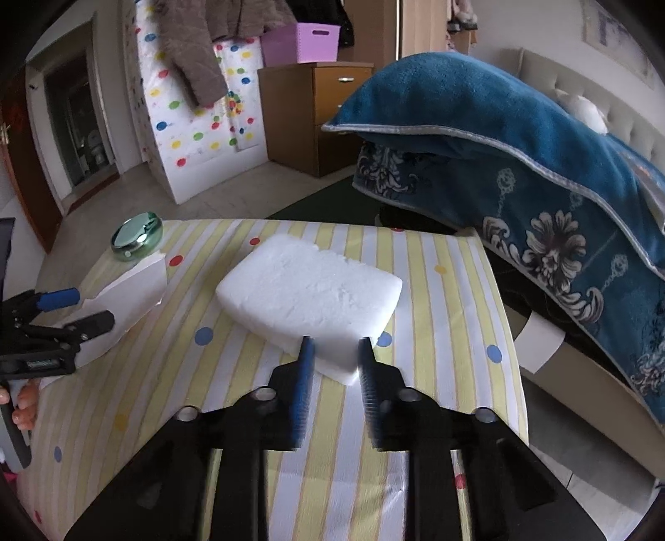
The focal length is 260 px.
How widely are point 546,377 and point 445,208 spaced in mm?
373

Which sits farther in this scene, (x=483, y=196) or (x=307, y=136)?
(x=307, y=136)

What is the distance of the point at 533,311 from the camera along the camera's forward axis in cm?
30.8

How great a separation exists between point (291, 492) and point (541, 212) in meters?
0.348

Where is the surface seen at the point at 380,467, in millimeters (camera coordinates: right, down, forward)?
(22, 94, 105)

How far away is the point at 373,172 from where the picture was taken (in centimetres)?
38.5

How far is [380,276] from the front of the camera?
155 millimetres

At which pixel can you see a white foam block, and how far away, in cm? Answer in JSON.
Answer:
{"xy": [308, 291], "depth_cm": 14.4}

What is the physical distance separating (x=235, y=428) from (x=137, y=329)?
161 mm

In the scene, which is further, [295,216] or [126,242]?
[295,216]

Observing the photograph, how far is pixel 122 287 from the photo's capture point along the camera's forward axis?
18.4cm

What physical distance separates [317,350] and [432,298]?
10.0 centimetres

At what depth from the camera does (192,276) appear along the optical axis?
195mm

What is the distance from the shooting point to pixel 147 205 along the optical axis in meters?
1.174

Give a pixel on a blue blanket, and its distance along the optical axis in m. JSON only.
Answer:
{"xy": [543, 172], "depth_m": 0.164}

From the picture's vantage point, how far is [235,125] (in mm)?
1096

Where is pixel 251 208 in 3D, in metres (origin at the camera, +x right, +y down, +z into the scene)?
(-0.372, -0.329, 1.058)

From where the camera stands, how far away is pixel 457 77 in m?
0.180

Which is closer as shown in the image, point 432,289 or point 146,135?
point 432,289
